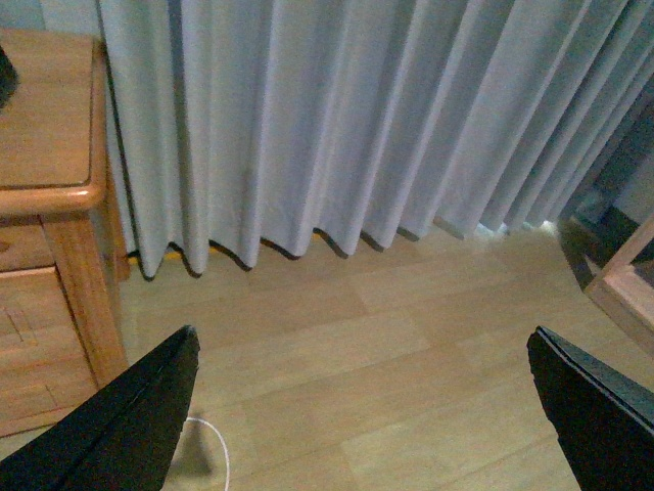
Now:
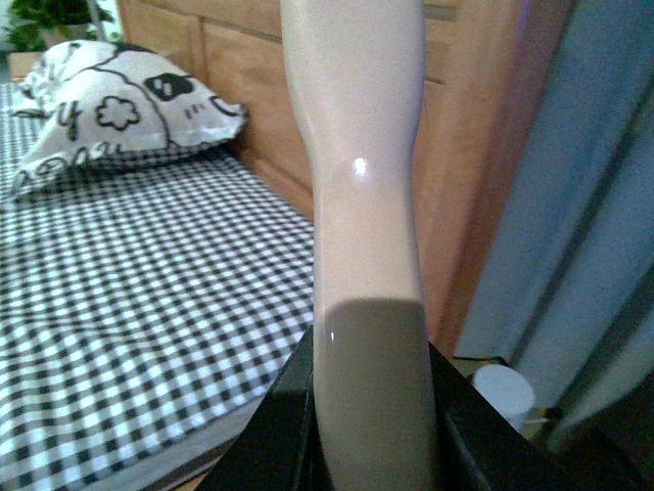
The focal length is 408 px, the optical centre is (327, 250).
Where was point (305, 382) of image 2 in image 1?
on the gripper
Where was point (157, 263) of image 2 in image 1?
out of view
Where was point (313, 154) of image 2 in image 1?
moved
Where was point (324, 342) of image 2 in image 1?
moved
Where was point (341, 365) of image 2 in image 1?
moved
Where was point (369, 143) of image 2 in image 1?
moved
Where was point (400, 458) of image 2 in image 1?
moved
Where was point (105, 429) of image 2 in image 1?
out of view
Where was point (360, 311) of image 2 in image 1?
moved
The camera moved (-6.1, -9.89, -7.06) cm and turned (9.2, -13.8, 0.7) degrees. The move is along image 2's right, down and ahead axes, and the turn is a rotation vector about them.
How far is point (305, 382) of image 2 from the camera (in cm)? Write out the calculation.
Same point in image 1: it moves with the camera, so can't triangulate
Depth ≈ 7.6 cm
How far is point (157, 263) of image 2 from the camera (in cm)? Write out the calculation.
Same point in image 1: out of view, so can't triangulate
Depth ≈ 57.8 cm
